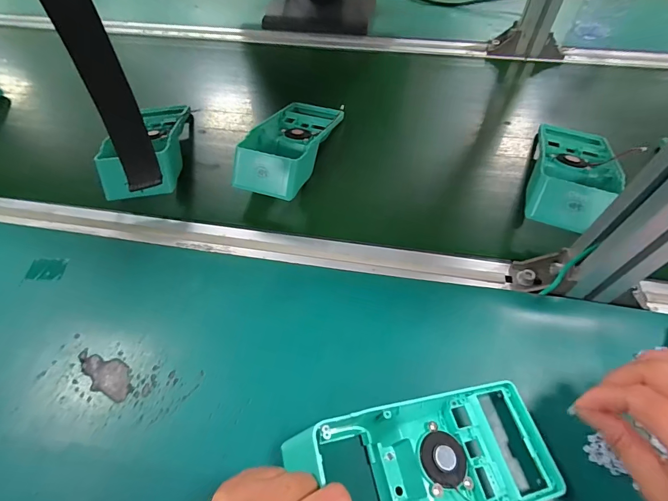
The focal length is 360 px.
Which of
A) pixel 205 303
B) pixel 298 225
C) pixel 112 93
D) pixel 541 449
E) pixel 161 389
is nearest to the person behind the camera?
pixel 112 93

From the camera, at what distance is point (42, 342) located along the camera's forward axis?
33.8 centimetres

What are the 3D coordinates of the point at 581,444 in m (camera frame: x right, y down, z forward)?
(0.192, 0.150, 0.278)

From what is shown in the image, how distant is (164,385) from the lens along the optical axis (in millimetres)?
313

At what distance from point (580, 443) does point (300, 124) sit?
1.470 feet

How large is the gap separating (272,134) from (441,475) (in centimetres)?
40.4

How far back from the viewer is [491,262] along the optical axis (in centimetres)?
37.5

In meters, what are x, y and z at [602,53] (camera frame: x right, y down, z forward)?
(0.420, -0.309, 0.561)

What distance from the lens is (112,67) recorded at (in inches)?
8.80

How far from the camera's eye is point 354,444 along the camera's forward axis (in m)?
0.28

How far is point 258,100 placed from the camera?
773 millimetres

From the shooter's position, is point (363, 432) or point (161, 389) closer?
point (363, 432)

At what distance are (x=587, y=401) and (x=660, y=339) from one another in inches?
5.41

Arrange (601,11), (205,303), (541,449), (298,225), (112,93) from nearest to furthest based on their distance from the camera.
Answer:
1. (112,93)
2. (541,449)
3. (205,303)
4. (298,225)
5. (601,11)

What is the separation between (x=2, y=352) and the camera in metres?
0.34

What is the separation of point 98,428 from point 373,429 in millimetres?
223

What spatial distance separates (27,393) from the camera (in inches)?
12.40

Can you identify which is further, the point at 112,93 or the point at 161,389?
the point at 161,389

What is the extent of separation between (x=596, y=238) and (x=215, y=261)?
35.6 cm

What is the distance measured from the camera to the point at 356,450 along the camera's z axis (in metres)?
0.28

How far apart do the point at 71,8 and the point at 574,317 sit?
439mm

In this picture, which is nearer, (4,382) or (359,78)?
(4,382)

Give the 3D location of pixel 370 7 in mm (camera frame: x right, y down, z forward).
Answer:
(73, -486, 716)
